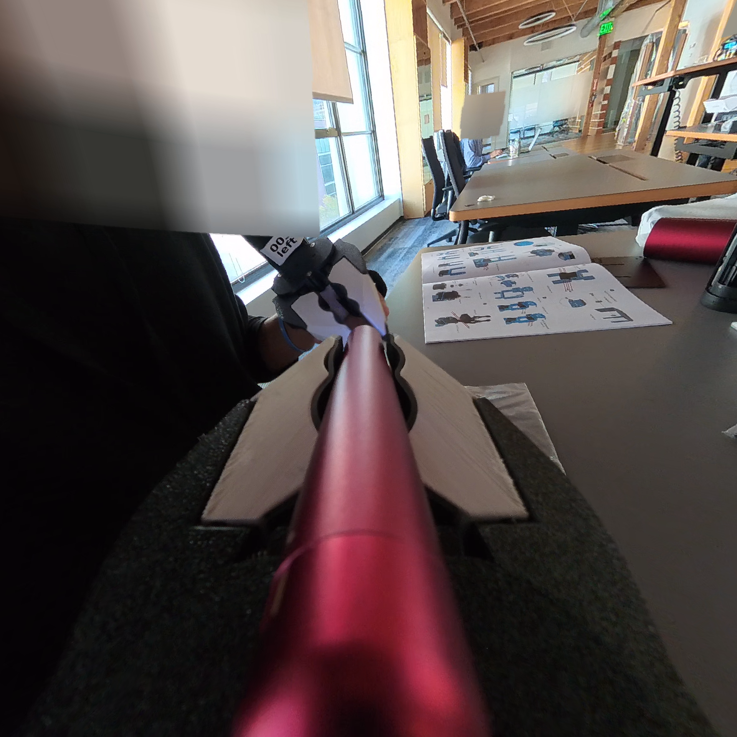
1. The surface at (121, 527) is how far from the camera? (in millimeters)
Approx. 235 mm
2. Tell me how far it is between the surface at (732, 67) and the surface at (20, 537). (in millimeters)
Approx. 4619 mm
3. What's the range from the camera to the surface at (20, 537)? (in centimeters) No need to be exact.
Approx. 19 cm
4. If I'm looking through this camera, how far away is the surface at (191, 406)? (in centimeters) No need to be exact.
Approx. 30 cm
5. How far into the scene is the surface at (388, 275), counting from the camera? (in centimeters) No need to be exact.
Approx. 291 cm
